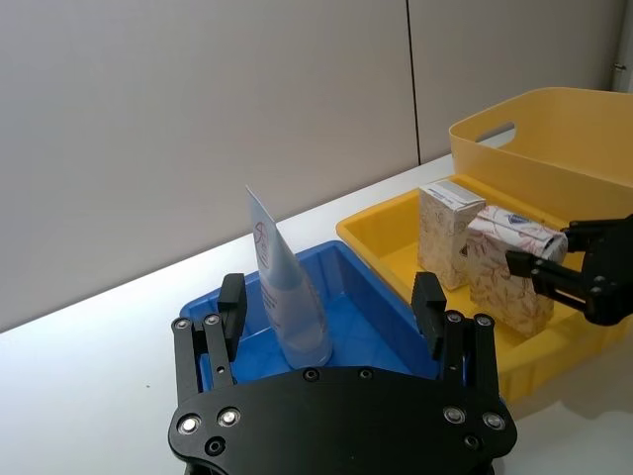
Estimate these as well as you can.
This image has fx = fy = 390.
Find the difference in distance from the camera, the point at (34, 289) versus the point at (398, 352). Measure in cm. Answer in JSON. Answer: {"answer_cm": 13.7}
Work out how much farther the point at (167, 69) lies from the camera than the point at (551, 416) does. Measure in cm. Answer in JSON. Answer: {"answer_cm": 13.4}
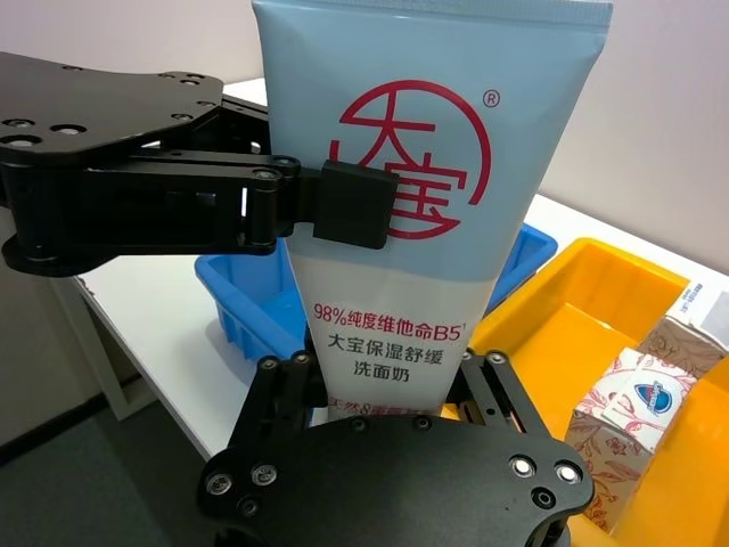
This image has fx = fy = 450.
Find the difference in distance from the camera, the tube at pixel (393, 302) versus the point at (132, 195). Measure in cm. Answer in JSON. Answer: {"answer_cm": 3.4}
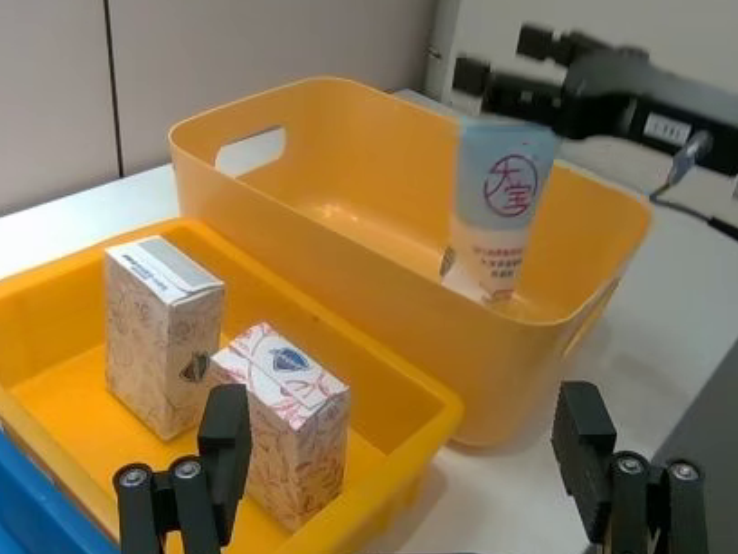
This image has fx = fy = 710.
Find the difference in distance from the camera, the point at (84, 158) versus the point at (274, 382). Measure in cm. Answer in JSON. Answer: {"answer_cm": 26.5}
